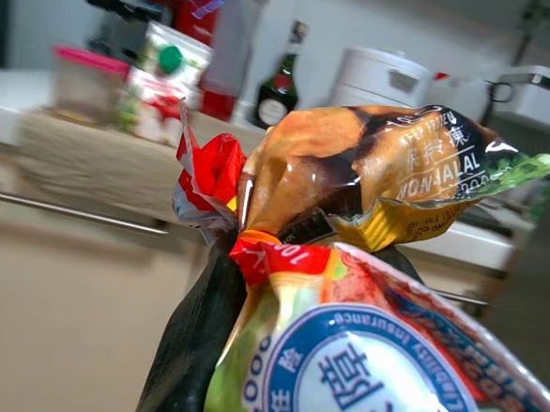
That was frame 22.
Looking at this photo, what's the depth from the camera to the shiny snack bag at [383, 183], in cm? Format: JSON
{"answer_cm": 6.8}

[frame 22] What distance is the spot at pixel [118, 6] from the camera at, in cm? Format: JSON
{"answer_cm": 71.5}

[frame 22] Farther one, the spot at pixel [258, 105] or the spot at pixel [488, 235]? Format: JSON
{"answer": "spot at pixel [258, 105]"}

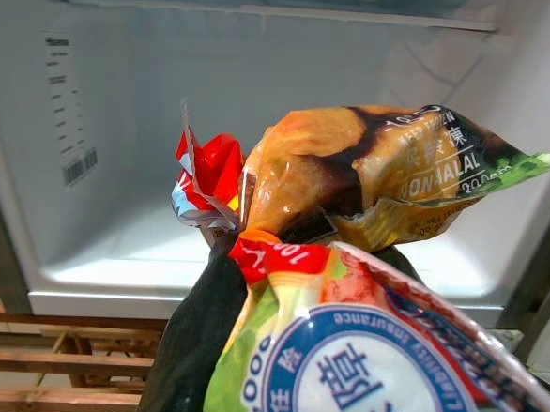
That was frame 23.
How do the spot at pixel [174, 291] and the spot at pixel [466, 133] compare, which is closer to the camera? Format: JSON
{"answer": "spot at pixel [466, 133]"}

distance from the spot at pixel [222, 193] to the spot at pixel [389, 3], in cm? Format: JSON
{"answer_cm": 40.4}

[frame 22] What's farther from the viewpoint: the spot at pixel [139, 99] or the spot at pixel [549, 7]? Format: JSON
{"answer": "spot at pixel [549, 7]"}

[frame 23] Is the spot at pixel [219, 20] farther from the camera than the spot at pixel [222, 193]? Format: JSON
{"answer": true}

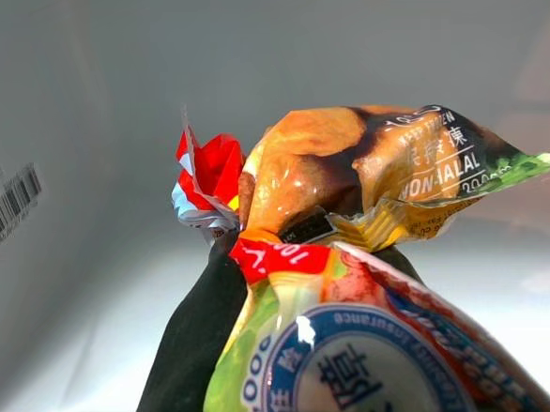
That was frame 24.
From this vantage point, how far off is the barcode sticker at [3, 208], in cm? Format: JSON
{"answer_cm": 15.9}

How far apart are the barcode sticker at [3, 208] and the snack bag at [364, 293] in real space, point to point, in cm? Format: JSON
{"answer_cm": 16.4}

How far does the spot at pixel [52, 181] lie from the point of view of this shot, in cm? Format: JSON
{"answer_cm": 18.9}

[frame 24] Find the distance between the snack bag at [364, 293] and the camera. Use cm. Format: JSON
{"answer_cm": 6.1}

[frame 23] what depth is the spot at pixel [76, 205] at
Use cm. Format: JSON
{"answer_cm": 32.7}

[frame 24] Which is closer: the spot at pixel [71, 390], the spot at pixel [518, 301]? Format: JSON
{"answer": "spot at pixel [71, 390]"}

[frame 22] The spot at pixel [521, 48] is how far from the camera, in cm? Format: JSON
{"answer_cm": 94.2}

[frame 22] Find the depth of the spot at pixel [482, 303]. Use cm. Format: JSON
{"answer_cm": 50.4}

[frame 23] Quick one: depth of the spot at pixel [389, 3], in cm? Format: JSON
{"answer_cm": 40.2}

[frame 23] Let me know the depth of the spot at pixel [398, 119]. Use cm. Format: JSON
{"answer_cm": 7.9}

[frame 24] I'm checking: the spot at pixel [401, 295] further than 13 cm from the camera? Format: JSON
{"answer": false}

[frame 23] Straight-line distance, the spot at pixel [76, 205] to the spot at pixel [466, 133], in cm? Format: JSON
{"answer_cm": 32.8}

